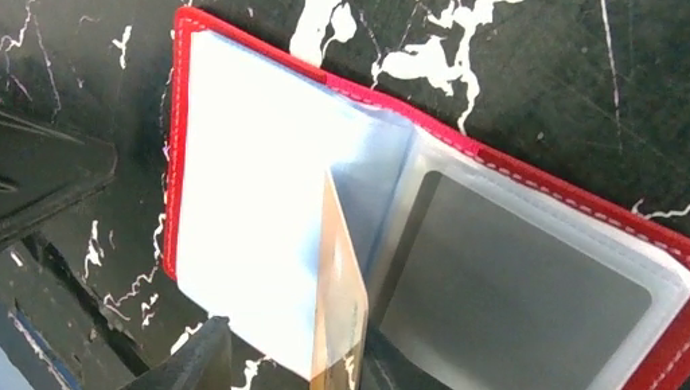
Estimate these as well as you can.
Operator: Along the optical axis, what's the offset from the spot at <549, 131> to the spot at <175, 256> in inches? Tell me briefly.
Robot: The spot at <175, 256> is 3.6 inches farther back.
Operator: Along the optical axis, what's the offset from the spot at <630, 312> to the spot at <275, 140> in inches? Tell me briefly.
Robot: The spot at <275, 140> is 1.4 inches farther back.
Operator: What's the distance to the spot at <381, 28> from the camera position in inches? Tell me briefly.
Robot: Roughly 5.7 inches from the viewpoint.
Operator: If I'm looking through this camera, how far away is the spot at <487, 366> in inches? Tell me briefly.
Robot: It's roughly 6.1 inches from the lens.
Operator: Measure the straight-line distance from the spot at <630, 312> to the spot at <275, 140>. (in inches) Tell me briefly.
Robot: ~3.9 inches
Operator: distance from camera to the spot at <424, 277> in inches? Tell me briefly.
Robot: Approximately 6.2 inches.
